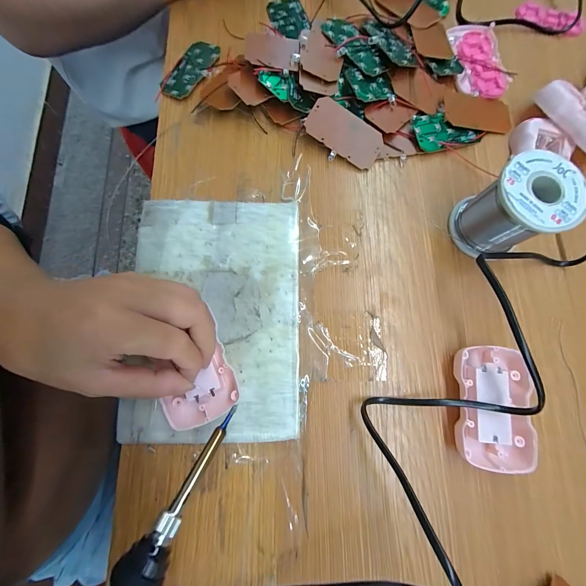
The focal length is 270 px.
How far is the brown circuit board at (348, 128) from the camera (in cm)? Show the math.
Endpoints: (310, 110), (377, 157)
Actual size ≈ 7.7 cm
Apparent size = √((377 - 310)² + (157 - 110)²) = 82 px
Distance = focal length × actual size / apparent size = 270 × 7.7 / 82 = 25.4 cm
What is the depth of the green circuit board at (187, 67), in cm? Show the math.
Endpoints: (212, 43), (170, 97)
Actual size ≈ 7.0 cm
Apparent size = √((212 - 170)² + (97 - 43)²) = 68 px
Distance = focal length × actual size / apparent size = 270 × 7.0 / 68 = 27.8 cm
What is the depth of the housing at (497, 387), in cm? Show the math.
Endpoints: (493, 345), (495, 472)
Actual size ≈ 10.0 cm
Apparent size = √((495 - 493)² + (472 - 345)²) = 127 px
Distance = focal length × actual size / apparent size = 270 × 10.0 / 127 = 21.3 cm
